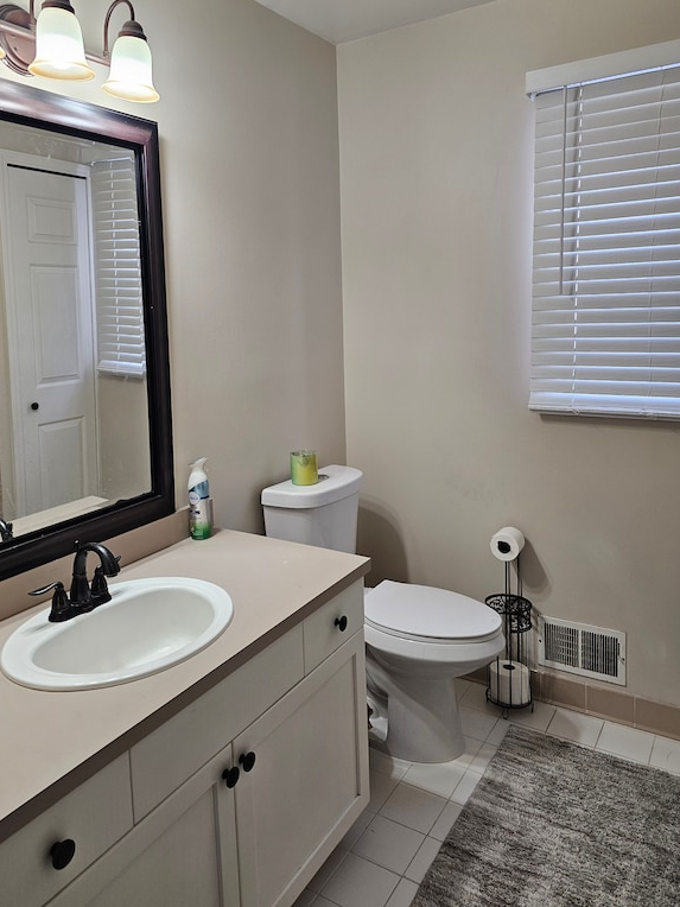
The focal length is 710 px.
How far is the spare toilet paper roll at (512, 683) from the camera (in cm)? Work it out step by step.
Edge pixels: (508, 659), (508, 708)
True span ≈ 16.8 cm
Span in pixels = 708 − 659 = 49 px
Depth = focal length × true span / span in pixels = 710 × 16.8 / 49 = 243.4 cm
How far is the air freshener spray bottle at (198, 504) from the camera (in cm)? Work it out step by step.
Edge pixels: (198, 459), (202, 540)
True span ≈ 22.7 cm
Span in pixels = √((202 − 198)² + (540 − 459)²) = 81 px
Depth = focal length × true span / span in pixels = 710 × 22.7 / 81 = 199.0 cm
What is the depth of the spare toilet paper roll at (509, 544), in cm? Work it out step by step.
Edge pixels: (508, 526), (508, 562)
True span ≈ 12.5 cm
Span in pixels = 562 − 526 = 36 px
Depth = focal length × true span / span in pixels = 710 × 12.5 / 36 = 246.5 cm
